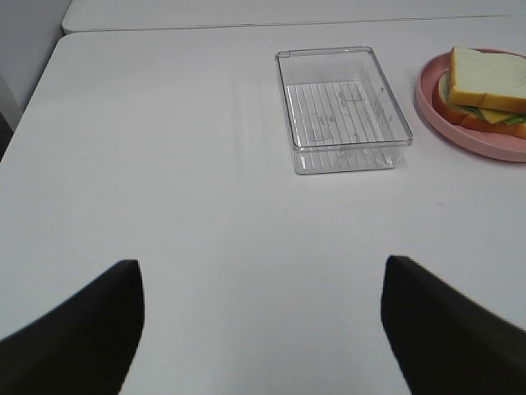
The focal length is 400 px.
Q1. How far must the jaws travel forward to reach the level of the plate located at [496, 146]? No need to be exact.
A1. 349 millimeters

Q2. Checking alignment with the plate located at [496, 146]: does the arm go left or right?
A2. right

